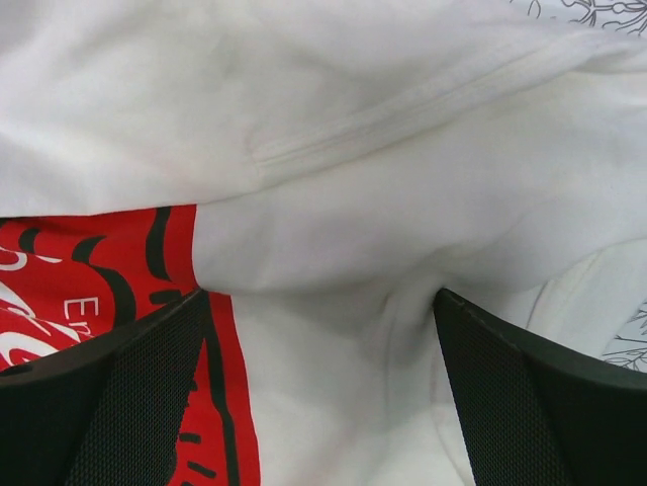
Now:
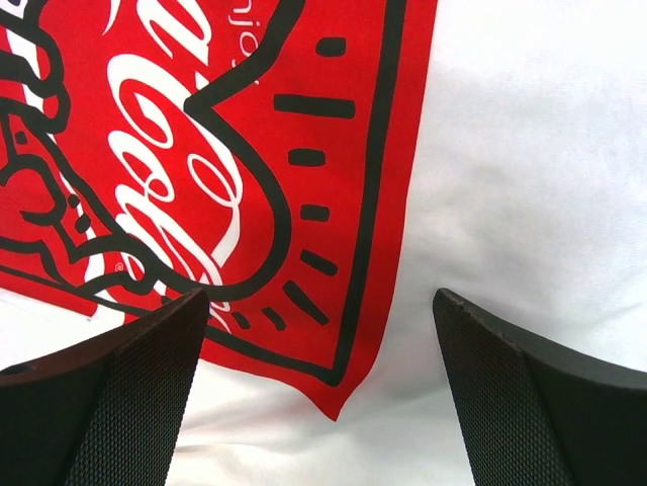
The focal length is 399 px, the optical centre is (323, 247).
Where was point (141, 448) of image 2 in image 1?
on the gripper
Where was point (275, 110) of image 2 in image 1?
hidden
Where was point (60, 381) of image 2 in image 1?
on the gripper
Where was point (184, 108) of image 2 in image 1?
hidden
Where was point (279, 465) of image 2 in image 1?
out of view
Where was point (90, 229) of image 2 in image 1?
hidden
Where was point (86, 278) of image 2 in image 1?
out of view
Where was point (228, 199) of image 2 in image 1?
hidden
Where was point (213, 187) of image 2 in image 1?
hidden
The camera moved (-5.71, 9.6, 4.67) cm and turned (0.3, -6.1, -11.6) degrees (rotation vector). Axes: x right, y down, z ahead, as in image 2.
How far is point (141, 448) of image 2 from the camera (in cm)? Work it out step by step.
Same point in image 1: it moves with the camera, so can't triangulate
Estimated depth ~ 9.5 cm
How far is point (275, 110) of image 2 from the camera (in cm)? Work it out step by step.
Same point in image 1: hidden, so can't triangulate
Estimated depth ~ 15.4 cm
